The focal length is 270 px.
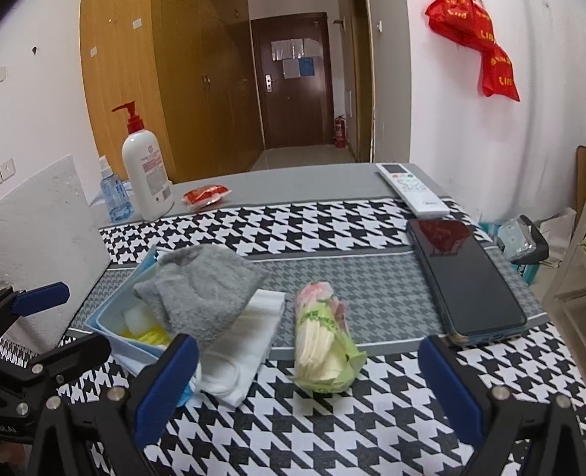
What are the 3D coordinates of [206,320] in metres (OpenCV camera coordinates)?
(-0.050, 0.046, 0.140)

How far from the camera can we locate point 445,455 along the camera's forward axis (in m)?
0.090

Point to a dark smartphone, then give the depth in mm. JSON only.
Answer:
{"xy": [462, 277], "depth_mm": 192}

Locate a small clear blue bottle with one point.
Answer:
(113, 195)

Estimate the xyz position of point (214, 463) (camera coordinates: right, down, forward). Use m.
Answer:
(-0.048, 0.128, 0.105)

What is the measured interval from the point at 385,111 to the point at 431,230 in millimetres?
1541

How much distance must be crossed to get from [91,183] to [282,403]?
70.36 inches

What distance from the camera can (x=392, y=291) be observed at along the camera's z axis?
8.15 inches

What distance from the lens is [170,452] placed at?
0.109m

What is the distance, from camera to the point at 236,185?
1.507 feet

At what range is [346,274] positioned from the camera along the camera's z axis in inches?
9.19

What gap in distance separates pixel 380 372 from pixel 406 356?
0.074ft

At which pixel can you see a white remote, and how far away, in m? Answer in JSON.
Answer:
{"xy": [413, 189], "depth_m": 0.330}

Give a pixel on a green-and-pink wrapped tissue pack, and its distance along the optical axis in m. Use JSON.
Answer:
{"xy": [324, 342], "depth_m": 0.134}

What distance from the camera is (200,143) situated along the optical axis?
5.665 ft

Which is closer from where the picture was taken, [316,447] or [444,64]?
[316,447]

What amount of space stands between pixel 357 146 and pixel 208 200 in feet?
8.567

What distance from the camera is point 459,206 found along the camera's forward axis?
0.317 m

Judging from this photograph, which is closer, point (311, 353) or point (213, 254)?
point (311, 353)

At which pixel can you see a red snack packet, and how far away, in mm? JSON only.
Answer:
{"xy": [206, 193], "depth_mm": 381}

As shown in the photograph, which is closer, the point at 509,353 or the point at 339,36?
the point at 509,353

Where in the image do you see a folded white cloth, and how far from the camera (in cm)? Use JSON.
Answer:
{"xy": [247, 338], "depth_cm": 17.4}

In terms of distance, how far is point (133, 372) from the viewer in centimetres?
13.7
